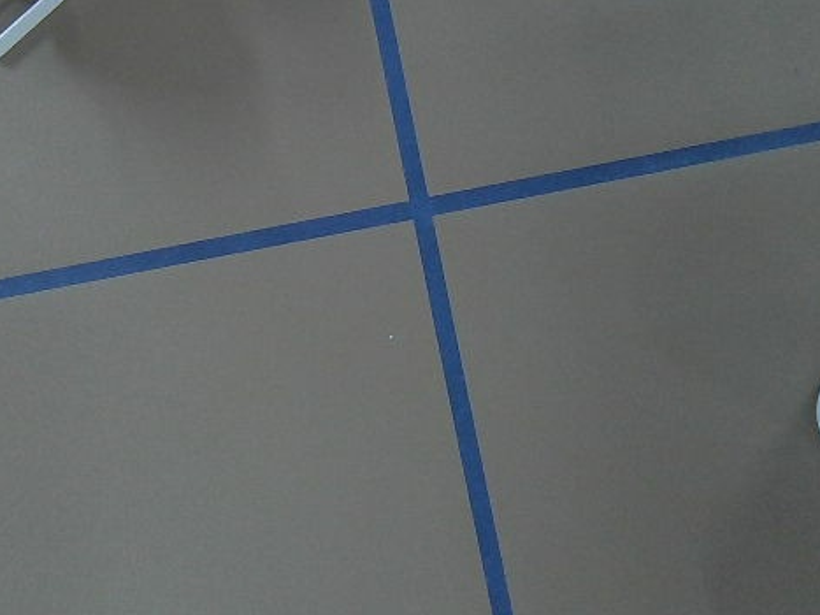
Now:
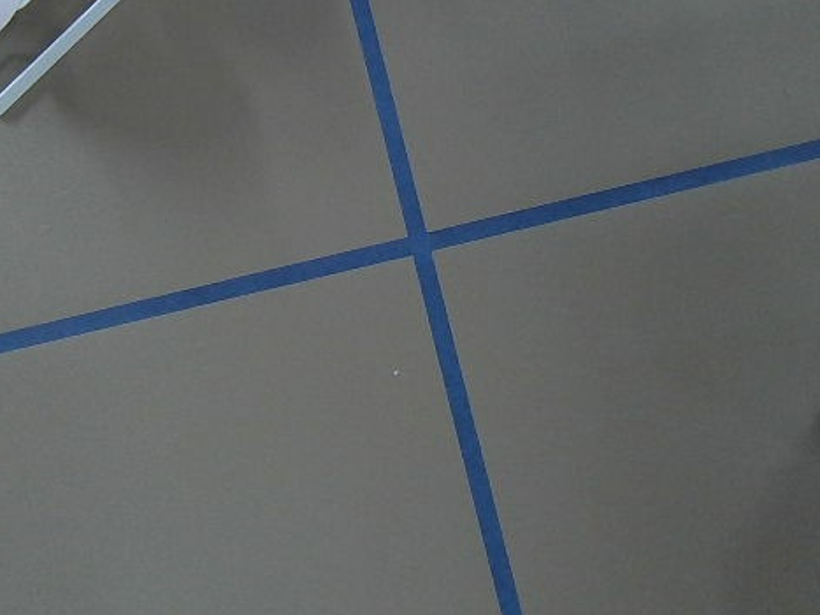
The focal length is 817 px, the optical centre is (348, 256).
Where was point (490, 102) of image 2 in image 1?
[499, 67]
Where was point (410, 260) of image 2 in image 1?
[410, 225]
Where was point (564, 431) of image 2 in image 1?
[556, 401]
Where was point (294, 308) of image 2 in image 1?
[291, 267]
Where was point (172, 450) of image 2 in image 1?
[163, 405]
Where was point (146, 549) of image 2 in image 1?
[133, 501]
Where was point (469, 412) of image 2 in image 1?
[463, 378]
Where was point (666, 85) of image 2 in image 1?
[677, 58]
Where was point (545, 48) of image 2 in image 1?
[557, 14]
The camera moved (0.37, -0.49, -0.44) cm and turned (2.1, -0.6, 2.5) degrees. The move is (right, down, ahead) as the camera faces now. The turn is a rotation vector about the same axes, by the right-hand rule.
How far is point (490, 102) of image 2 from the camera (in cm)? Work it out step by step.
Same point in image 1: (499, 67)
Lens distortion: small
Corrected for the turn = (499, 67) rotated by (-2.1, 0.6, -2.5) degrees = (499, 91)
Shift in y = 91 - 102 = -11 px
Pixels from centre = 91 - 256 = -165 px
Depth = (focal length * move down - pixels from centre * move ahead) / shift = (817 * (-0.49) - (-165) * (-0.44)) / (-11) = (-400.33 - 72.6) / (-11) = -472.93 / (-11) = 43.0 cm
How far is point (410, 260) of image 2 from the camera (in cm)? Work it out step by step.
Same point in image 1: (410, 225)
Lens distortion: small
Corrected for the turn = (410, 225) rotated by (-2.1, 0.6, -2.5) degrees = (418, 252)
Shift in x = 418 - 410 = 8 px, too small to triangulate
Depth by eye ≈ 42.4 cm
